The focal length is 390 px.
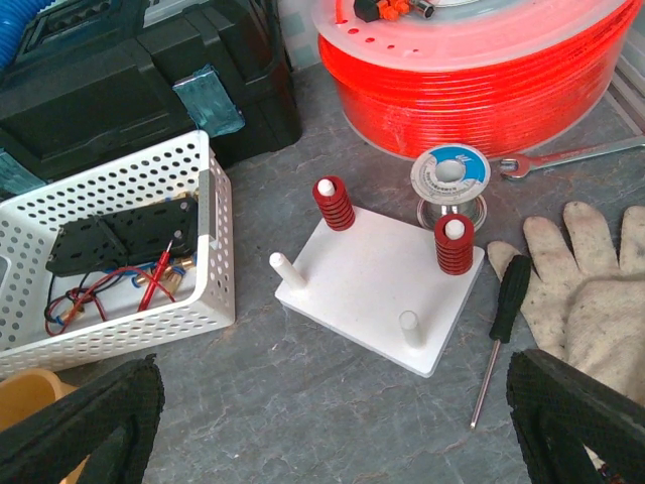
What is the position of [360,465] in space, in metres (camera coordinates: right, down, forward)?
(0.031, 0.173, 0.298)

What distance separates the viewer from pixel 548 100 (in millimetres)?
343

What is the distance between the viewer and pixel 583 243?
1.046 feet

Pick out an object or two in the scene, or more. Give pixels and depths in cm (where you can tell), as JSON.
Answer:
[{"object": "small wire spool", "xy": [452, 177]}, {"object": "red tubing reel", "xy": [474, 61], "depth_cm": 30.6}, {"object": "white basket", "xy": [121, 252], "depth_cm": 43.3}, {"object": "screwdriver", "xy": [504, 313], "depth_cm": 30.6}, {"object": "glove", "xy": [596, 272], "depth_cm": 31.0}]

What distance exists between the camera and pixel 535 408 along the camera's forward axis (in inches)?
3.16

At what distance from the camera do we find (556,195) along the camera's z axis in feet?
1.18

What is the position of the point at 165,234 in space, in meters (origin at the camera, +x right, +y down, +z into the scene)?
(-0.171, -0.006, 0.435)

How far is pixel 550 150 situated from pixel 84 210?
53.5 cm

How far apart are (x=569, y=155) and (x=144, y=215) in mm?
457

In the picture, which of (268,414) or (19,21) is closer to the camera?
(268,414)

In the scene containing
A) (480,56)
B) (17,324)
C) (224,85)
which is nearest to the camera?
(480,56)

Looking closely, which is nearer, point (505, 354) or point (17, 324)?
point (505, 354)

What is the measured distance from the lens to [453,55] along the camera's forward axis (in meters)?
0.31

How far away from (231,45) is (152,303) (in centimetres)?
27.6

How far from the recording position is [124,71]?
0.35 metres

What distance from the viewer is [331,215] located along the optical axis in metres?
0.37

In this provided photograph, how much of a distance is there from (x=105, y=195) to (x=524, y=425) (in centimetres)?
49.6

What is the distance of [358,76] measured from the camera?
14.54 inches
